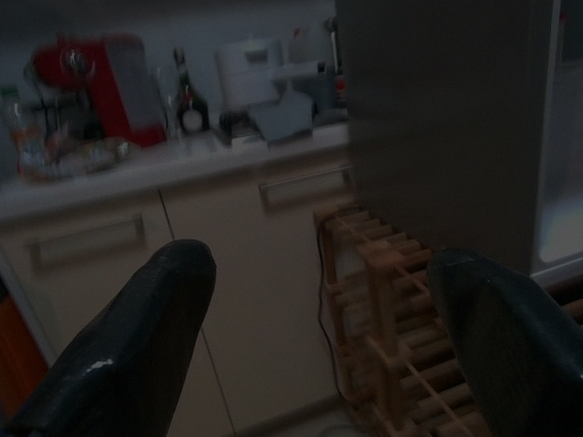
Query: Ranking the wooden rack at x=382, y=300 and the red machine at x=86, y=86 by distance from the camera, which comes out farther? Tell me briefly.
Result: That's the red machine.
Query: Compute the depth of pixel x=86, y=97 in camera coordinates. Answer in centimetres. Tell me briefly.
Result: Depth: 95.0 centimetres.
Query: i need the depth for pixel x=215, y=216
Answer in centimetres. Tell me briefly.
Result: Around 73.9 centimetres.
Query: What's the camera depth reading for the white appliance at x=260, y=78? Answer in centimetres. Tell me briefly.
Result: I'd say 96.2 centimetres.
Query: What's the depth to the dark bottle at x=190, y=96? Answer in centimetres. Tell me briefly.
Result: It's about 106.7 centimetres away.
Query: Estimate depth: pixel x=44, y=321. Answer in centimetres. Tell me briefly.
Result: 70.8 centimetres from the camera.
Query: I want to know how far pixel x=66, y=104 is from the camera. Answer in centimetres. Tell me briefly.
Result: The depth is 95.3 centimetres.
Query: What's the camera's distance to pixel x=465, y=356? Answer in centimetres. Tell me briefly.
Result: Somewhere near 8.3 centimetres.
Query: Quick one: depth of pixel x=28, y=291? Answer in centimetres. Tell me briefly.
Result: Roughly 68.1 centimetres from the viewpoint.
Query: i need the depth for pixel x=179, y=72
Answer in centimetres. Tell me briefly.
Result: I'd estimate 106.0 centimetres.
